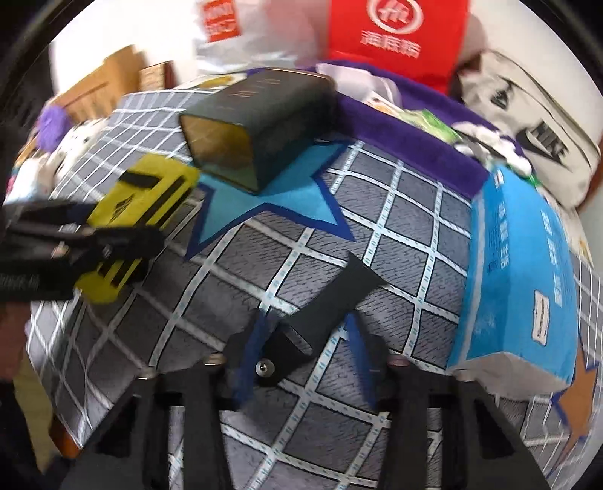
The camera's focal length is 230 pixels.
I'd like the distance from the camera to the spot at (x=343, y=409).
0.100 meters

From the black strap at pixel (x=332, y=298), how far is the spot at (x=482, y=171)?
0.172 meters

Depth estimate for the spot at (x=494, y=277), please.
0.098 meters

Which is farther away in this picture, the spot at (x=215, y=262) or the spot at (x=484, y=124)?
the spot at (x=484, y=124)

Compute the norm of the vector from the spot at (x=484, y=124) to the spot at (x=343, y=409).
0.411 meters

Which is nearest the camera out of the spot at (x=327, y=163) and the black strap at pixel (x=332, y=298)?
the black strap at pixel (x=332, y=298)

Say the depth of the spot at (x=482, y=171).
0.150 meters

